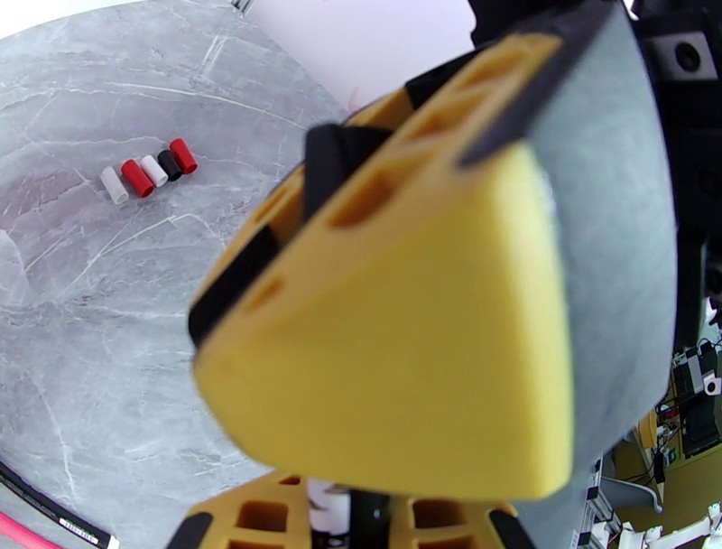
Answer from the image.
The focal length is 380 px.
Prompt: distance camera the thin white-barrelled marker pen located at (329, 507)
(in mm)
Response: 54

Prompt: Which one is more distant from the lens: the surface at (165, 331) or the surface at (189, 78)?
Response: surface at (189, 78)

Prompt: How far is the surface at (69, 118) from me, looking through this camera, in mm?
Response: 271

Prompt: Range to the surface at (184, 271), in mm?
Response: 303

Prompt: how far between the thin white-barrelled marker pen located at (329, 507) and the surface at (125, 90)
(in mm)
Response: 458

